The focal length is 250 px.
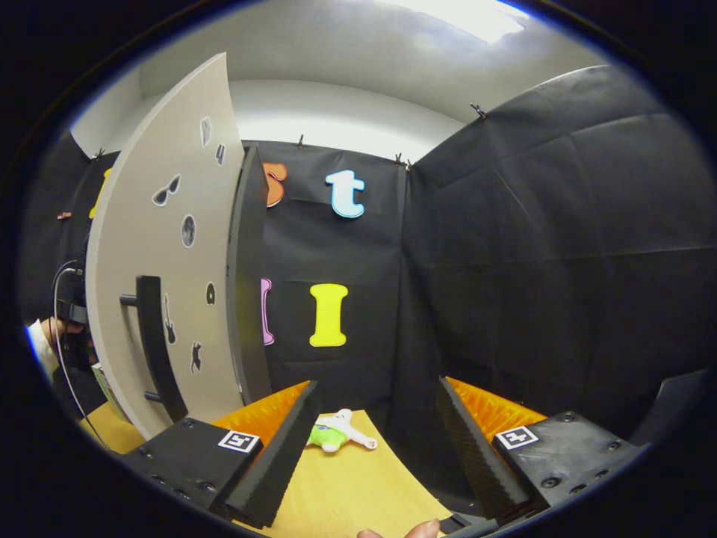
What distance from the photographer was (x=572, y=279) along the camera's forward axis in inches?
14.48

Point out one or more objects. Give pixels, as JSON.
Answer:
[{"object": "handle", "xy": [149, 344]}, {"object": "door", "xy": [157, 254]}]

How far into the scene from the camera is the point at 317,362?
953mm

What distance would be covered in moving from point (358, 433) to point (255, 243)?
0.698m

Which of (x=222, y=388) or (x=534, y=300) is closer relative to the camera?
(x=222, y=388)

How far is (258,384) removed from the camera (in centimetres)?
51.5

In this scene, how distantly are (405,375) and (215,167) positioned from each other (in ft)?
3.700

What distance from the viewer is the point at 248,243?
20.46 inches

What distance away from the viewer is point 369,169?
3.594 feet

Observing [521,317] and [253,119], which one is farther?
[253,119]

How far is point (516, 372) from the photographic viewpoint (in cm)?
47.2

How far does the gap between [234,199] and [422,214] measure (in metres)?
0.791

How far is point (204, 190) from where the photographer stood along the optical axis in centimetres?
26.7

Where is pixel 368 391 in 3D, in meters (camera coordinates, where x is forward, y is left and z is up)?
(1.033, -0.040, -0.684)

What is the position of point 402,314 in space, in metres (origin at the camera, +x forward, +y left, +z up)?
(1.067, -0.203, -0.236)

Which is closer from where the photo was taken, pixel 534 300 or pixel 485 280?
pixel 534 300

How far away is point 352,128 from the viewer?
1115 mm

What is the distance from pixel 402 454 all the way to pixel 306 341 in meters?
0.918
